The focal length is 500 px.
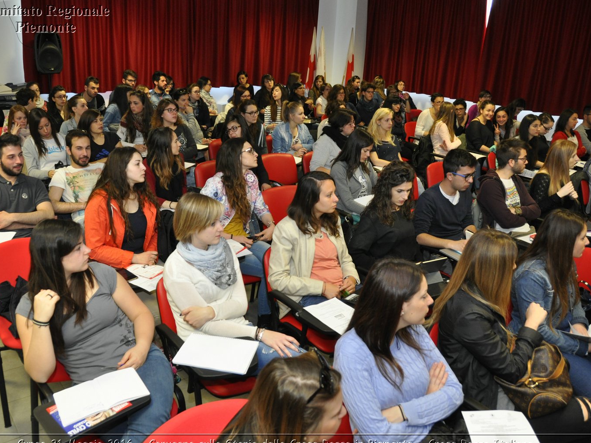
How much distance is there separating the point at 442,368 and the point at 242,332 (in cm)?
97

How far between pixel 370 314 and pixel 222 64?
33.9 feet

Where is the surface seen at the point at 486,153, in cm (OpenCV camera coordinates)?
(265, -94, 700)

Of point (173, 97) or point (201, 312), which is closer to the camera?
point (201, 312)

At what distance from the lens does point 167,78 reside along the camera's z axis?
8.62 m

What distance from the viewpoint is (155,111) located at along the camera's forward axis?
18.4ft

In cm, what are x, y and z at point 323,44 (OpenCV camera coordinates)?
(66, -426, 1195)

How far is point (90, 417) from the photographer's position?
1724 millimetres

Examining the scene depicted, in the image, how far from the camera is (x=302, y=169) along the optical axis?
5725mm

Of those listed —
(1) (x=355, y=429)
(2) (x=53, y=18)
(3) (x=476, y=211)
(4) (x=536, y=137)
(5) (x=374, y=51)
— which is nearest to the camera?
(1) (x=355, y=429)

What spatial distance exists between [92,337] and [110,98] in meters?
5.84

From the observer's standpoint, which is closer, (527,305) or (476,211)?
(527,305)

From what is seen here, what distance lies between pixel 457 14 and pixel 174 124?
721 centimetres

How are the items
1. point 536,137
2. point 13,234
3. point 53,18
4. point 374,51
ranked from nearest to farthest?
point 13,234, point 536,137, point 53,18, point 374,51

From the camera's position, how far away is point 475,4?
979 cm

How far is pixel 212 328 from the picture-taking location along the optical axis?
8.01ft

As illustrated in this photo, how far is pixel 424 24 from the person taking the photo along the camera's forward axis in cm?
1086

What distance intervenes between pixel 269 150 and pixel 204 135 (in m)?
1.39

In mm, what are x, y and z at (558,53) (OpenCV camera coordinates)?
(4486, -2877, 8658)

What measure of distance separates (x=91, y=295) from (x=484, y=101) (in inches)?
274

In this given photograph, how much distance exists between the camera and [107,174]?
3.23 m

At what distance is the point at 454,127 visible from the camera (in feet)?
23.5
